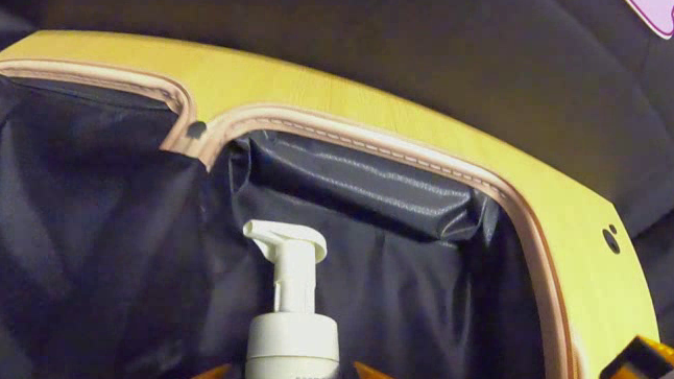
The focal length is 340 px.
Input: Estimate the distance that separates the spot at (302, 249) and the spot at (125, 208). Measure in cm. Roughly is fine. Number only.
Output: 9
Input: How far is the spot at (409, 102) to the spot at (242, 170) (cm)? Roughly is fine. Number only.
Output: 29
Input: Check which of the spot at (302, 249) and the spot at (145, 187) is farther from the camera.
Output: spot at (302, 249)
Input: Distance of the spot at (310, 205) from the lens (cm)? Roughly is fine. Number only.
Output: 24
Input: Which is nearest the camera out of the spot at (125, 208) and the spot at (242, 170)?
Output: spot at (125, 208)
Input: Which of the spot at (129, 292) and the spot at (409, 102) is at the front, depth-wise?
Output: spot at (129, 292)
